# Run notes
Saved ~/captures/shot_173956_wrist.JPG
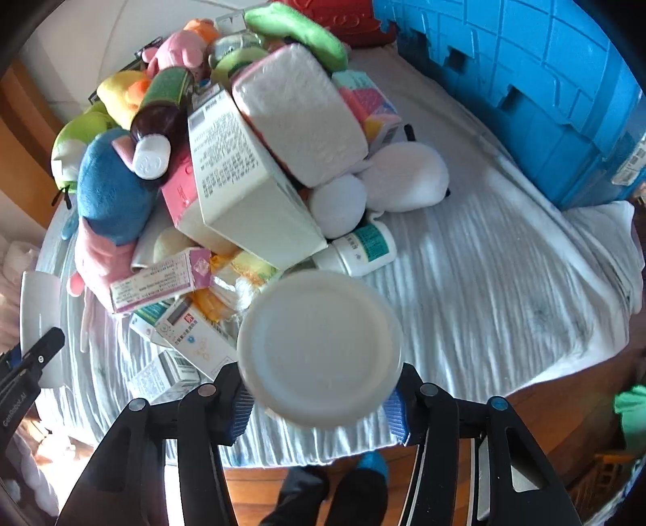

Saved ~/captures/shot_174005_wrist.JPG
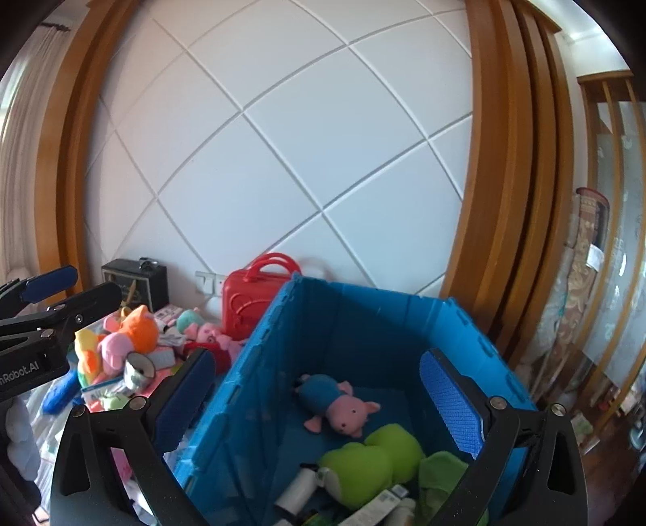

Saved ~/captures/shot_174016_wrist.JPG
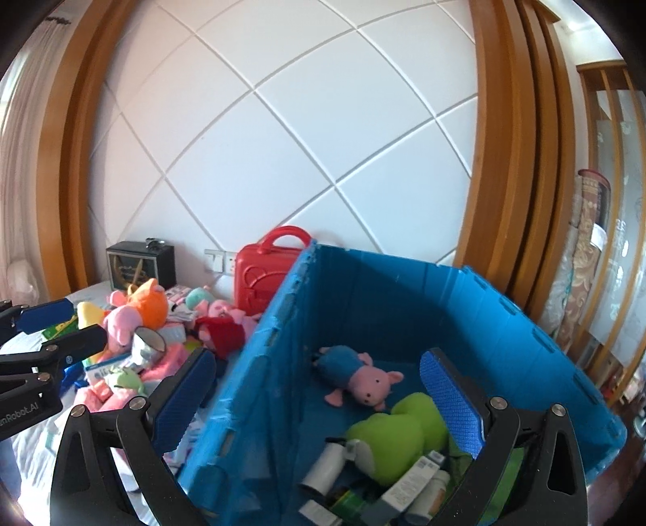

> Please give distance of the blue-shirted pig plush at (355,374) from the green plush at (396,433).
6.9 inches
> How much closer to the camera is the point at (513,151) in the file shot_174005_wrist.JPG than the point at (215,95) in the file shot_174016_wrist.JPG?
3.9 inches
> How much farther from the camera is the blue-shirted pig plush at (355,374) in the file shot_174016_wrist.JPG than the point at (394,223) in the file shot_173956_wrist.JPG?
10.3 inches
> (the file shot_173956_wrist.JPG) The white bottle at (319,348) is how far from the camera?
3.1 inches
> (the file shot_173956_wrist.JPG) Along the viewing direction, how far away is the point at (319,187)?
6.9 inches
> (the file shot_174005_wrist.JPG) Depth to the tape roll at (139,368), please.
15.1 inches
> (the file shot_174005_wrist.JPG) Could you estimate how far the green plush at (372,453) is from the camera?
13.3 inches
